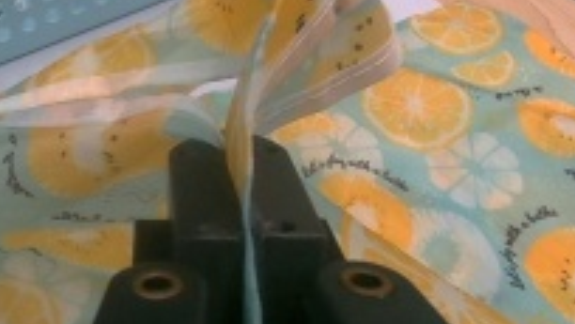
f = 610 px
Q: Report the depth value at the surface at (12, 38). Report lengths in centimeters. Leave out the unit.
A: 31.1
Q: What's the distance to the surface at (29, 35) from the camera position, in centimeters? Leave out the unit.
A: 31.6
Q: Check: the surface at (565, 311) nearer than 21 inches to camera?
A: Yes
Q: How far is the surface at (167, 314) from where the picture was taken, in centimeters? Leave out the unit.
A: 6.5
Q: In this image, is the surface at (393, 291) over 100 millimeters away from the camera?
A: No
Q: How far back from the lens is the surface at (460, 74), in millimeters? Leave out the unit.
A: 343
